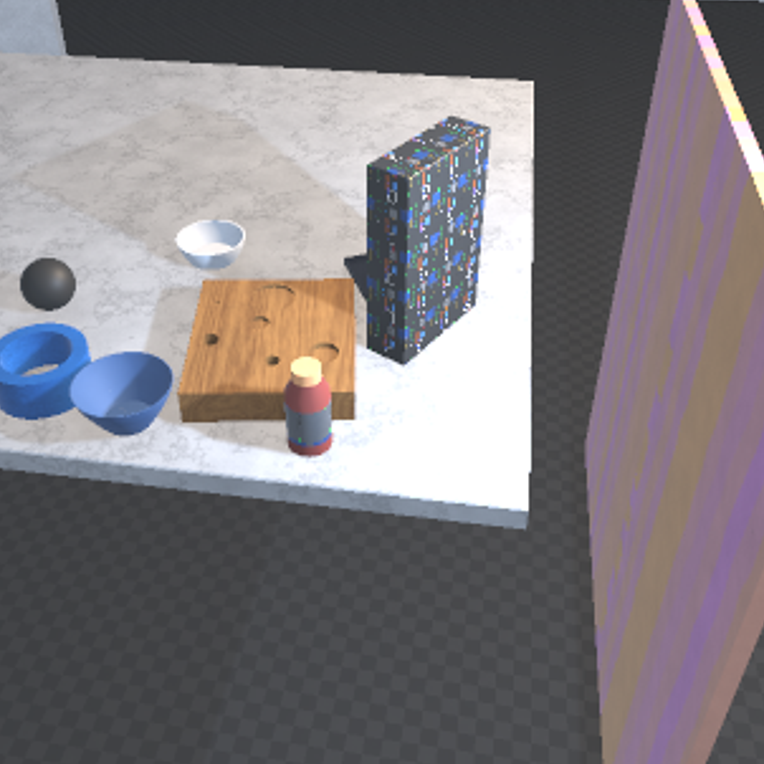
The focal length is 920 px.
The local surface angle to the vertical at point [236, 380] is 88°.
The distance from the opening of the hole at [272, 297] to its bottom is 0.2 inches.
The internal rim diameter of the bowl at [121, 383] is 4.0 inches.
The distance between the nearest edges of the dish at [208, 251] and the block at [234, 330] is 2.7 inches.
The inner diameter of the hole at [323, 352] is 1.4 inches.
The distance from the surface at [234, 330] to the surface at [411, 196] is 10.4 inches.
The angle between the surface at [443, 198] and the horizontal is 90°.
